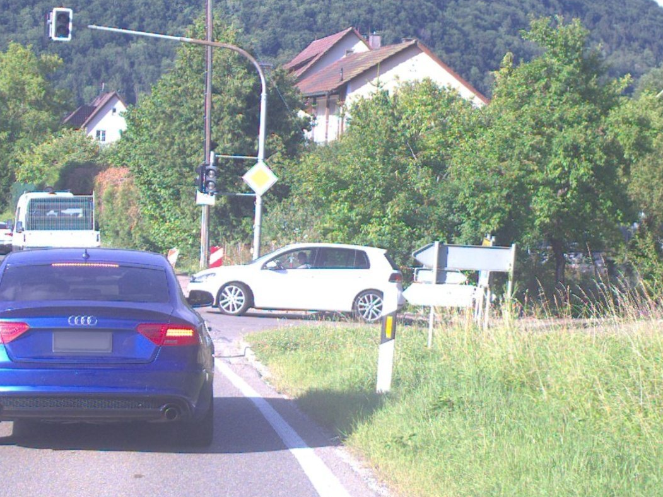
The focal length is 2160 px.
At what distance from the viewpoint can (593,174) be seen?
45.6m

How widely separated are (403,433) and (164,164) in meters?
63.4

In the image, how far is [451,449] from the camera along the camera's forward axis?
44.9 ft

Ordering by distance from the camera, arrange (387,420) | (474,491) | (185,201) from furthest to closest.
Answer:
(185,201) → (387,420) → (474,491)

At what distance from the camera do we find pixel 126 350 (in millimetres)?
14178

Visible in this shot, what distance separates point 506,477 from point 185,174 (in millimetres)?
62712

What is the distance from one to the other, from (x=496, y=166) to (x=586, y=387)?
28.8 meters

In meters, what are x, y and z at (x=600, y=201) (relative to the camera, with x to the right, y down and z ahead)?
(5.78, -1.01, 46.64)

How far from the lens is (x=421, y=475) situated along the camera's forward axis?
12.7 metres

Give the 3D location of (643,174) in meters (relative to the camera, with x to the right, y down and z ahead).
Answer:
(7.04, -1.66, 49.04)

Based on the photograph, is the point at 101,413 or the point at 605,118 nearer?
the point at 101,413

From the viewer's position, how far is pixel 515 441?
1323 cm

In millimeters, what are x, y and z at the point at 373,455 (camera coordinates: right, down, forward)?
(282, 1401, 14768)

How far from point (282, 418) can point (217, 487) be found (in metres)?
4.62

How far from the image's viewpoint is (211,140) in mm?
71280

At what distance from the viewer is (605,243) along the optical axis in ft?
161

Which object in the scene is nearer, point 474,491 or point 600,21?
point 474,491

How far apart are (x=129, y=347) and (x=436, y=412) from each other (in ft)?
8.61

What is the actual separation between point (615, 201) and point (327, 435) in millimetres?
31747

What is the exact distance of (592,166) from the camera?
1800 inches

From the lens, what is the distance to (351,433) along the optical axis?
53.1ft

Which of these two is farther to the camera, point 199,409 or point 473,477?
point 199,409

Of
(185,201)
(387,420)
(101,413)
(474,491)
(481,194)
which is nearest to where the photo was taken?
(474,491)
